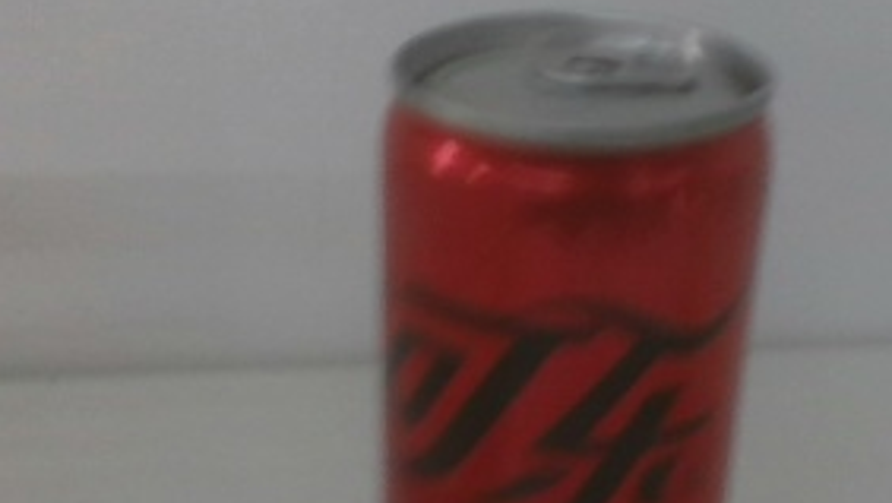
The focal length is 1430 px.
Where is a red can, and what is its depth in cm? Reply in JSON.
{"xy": [574, 162], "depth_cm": 18.3}
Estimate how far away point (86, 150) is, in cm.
39.7
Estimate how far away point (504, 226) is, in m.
0.186
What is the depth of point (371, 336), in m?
0.442
